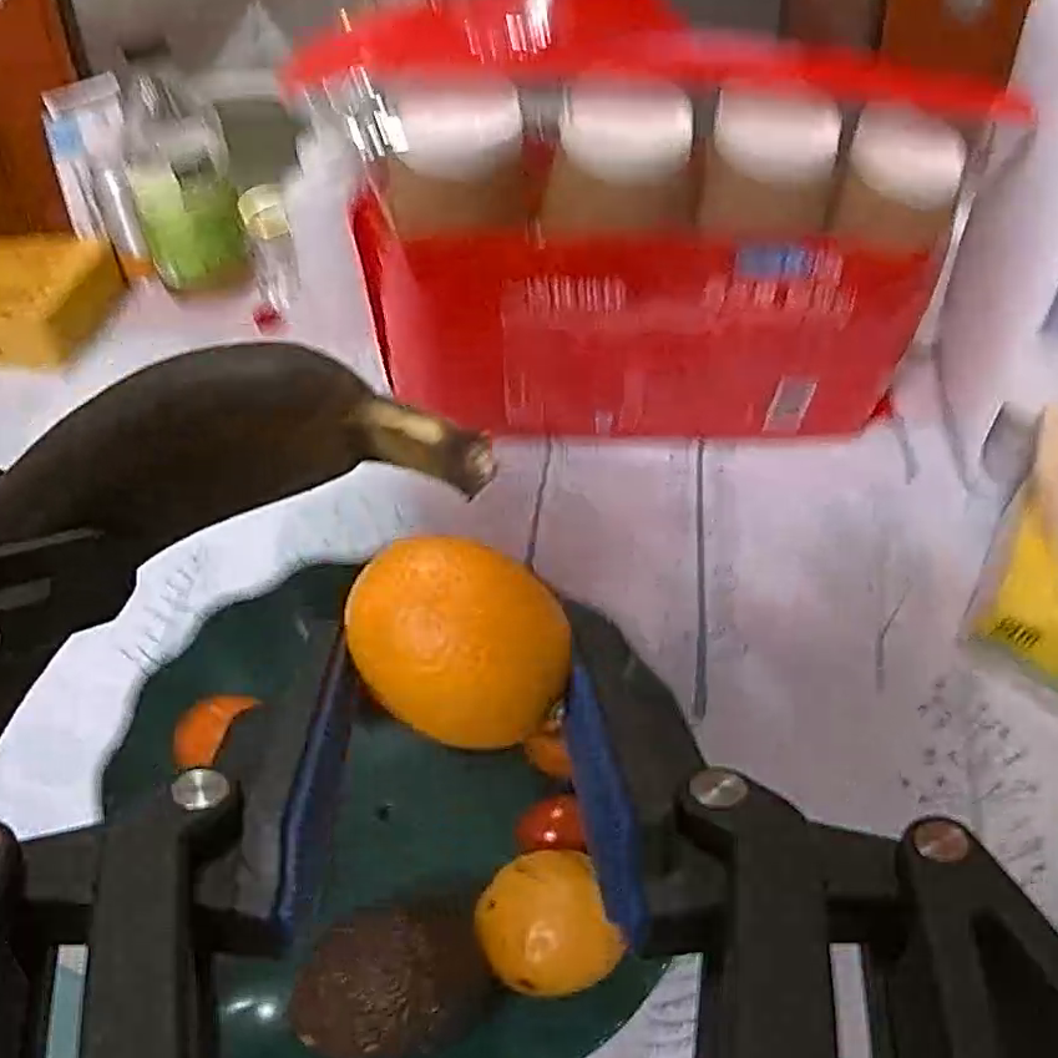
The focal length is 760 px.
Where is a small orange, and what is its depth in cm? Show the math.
Location: (455, 636)
Opposite edges: (358, 575), (552, 702)
Size in the image = sqrt((552 - 358)^2 + (702 - 575)^2) = 232 px
Physical size ≈ 3.7 cm
Distance = focal length * physical size / size in the image = 760 * 3.7 / 232 = 12.1 cm
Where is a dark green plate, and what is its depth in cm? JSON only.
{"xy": [428, 816], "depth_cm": 27.9}
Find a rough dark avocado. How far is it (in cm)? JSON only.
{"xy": [393, 980], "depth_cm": 19.1}
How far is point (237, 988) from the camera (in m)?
0.226
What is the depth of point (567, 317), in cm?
33.7
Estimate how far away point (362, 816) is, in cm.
28.0
